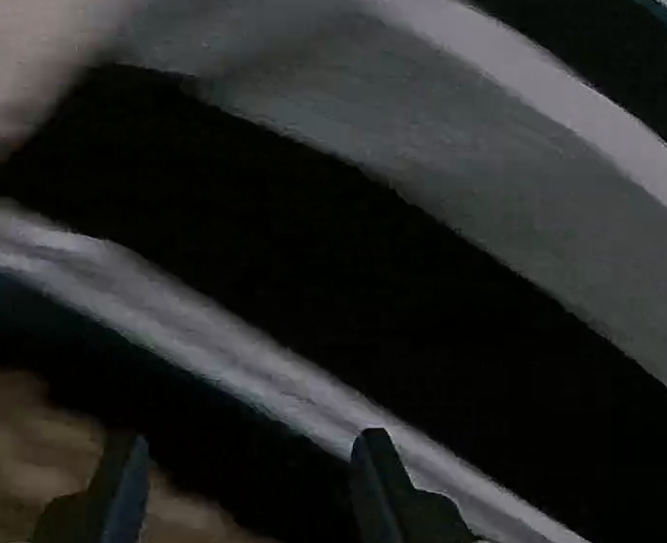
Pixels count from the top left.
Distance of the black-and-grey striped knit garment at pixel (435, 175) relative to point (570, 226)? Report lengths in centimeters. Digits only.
6.5
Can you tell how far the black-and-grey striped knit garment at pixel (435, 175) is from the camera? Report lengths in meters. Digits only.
0.247
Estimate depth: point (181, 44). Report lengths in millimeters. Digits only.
247
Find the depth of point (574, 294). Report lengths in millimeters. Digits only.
243
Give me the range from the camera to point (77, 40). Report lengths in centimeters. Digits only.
24.4
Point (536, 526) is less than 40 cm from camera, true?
Yes.
